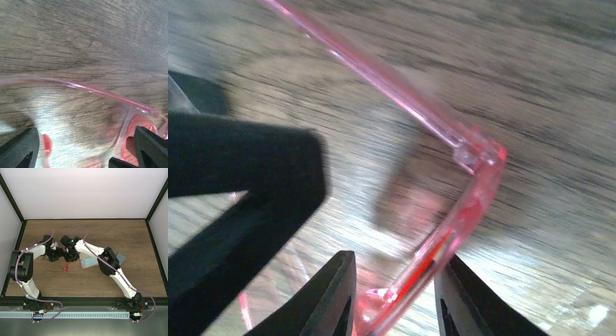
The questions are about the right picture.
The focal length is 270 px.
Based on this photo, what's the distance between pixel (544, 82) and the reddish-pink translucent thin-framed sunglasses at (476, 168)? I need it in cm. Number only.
3.0
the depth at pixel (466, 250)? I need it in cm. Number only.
10.0
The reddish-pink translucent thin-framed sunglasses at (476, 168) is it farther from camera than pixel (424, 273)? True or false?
False.
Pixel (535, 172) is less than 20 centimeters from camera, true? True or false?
True.
